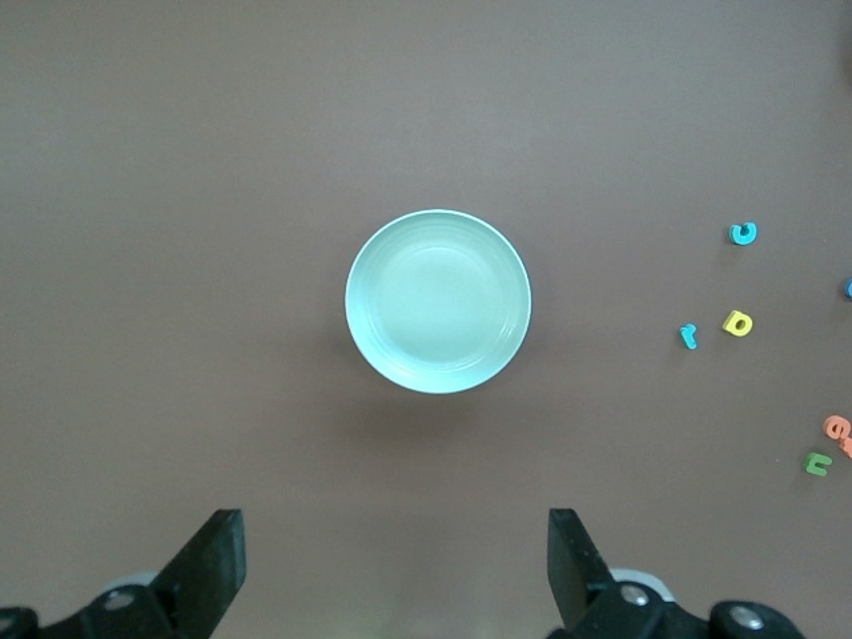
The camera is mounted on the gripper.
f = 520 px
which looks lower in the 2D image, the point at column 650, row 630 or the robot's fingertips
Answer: The point at column 650, row 630 is lower in the 2D image.
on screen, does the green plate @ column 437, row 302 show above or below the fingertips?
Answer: In the 2D image, the green plate @ column 437, row 302 is above the fingertips.
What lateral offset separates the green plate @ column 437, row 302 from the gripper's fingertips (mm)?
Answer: 17 mm right, more or less.
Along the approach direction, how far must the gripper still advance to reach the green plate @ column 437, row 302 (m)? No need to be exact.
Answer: I'd say 0.41 m.
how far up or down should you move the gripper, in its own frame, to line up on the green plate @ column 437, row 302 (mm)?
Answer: You'd move 51 mm up.
